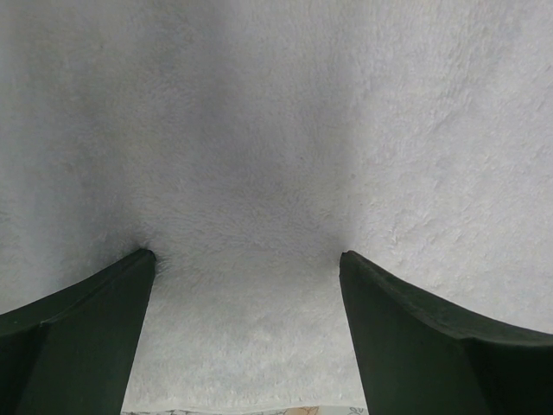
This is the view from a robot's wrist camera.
Which is closest to the camera between pixel x=421, y=370 and pixel x=352, y=293?
A. pixel x=421, y=370
B. pixel x=352, y=293
Answer: A. pixel x=421, y=370
How far from the camera would you say pixel x=261, y=303 is?
A. 165 millimeters
B. 253 millimeters
Answer: A. 165 millimeters
In terms of distance to the camera, which is greater: pixel x=28, y=235 or pixel x=22, y=328?
A. pixel x=28, y=235
B. pixel x=22, y=328
Answer: A. pixel x=28, y=235
